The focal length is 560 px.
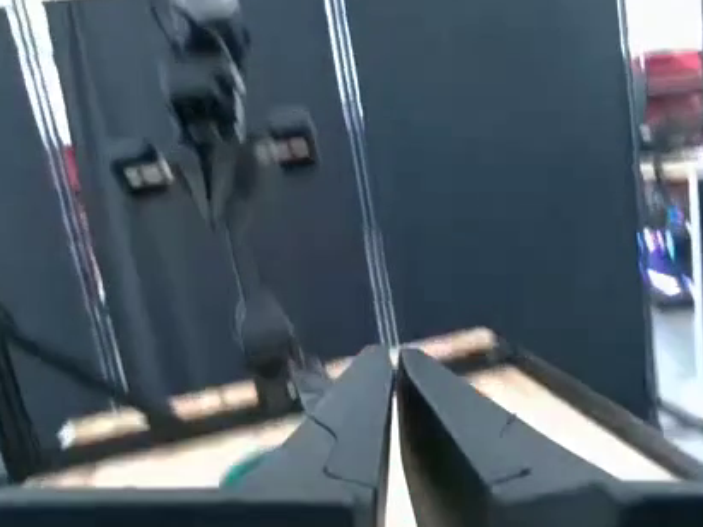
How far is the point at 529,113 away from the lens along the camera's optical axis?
1355 mm

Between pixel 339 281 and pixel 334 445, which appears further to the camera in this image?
pixel 339 281

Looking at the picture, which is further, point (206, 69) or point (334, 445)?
point (206, 69)

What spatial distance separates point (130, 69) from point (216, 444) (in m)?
0.76

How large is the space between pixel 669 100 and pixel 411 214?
2.80 meters

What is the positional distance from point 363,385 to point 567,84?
1.45m

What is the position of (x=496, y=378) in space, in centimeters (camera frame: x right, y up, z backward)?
(23.6, -18.8, -90.4)

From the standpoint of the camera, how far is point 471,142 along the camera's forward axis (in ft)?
4.38

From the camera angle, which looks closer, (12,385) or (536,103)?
(12,385)

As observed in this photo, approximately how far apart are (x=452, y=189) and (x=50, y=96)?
887 mm

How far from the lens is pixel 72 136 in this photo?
1122 millimetres

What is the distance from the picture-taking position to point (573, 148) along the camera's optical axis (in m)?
1.38

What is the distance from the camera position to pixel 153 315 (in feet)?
4.04

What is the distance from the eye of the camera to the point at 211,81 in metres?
0.47

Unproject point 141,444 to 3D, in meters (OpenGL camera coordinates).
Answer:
(-0.329, -0.282, -0.850)

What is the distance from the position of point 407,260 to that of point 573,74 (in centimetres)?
60.4

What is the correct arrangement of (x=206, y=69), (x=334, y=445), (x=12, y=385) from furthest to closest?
(x=12, y=385) > (x=206, y=69) > (x=334, y=445)

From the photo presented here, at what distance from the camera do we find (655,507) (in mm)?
35

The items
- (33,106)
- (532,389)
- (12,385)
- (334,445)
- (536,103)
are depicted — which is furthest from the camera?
(536,103)

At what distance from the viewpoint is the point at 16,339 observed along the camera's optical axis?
0.79 metres

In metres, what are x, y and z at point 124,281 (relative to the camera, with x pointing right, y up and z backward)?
(-0.501, -0.040, -1.211)

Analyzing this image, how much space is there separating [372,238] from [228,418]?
611mm

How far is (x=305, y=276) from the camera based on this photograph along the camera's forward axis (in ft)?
4.25
